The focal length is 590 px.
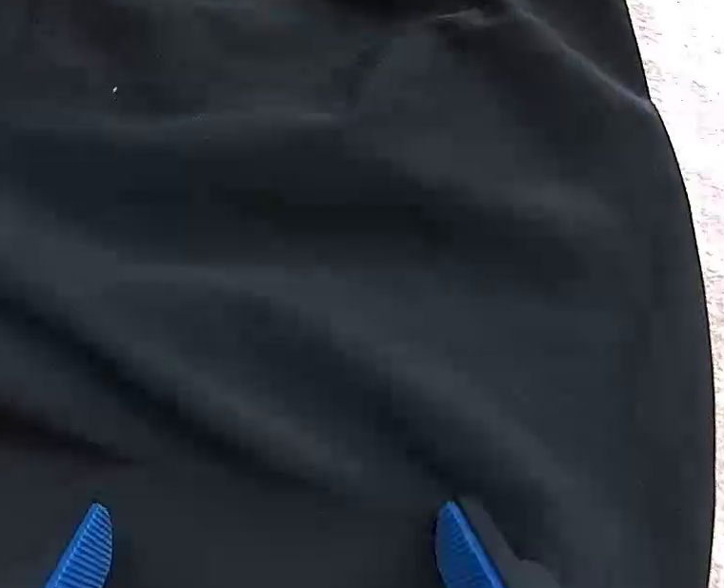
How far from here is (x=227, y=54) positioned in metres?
0.176

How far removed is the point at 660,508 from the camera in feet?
0.431

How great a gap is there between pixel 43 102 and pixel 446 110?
132 millimetres

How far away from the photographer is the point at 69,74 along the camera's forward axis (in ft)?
0.577

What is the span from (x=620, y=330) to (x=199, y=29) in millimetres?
161

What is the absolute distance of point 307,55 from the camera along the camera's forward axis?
0.176m

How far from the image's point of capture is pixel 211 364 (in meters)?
0.137

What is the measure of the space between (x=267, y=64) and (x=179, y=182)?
0.051 m

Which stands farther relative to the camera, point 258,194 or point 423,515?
point 258,194

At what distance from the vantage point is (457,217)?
15.2cm

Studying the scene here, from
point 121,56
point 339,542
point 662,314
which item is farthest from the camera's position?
point 121,56

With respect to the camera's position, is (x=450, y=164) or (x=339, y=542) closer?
(x=339, y=542)

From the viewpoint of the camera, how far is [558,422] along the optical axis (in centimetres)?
13.6

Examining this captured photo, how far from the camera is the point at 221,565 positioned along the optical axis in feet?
0.409

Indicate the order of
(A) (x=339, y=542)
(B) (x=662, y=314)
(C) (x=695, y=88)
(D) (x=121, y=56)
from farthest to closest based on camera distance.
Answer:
1. (C) (x=695, y=88)
2. (D) (x=121, y=56)
3. (B) (x=662, y=314)
4. (A) (x=339, y=542)

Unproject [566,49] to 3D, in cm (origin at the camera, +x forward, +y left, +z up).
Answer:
(17.1, -6.8, 7.9)

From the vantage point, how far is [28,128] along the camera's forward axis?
0.544 ft

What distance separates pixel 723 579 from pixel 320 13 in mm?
216

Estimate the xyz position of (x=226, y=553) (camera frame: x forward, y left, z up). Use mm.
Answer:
(126, 31, -61)

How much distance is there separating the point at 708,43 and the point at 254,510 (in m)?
0.272

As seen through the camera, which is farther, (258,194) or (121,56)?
(121,56)

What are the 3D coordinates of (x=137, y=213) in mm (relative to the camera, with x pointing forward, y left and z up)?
(153, 62, 23)

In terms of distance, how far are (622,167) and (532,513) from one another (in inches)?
4.04
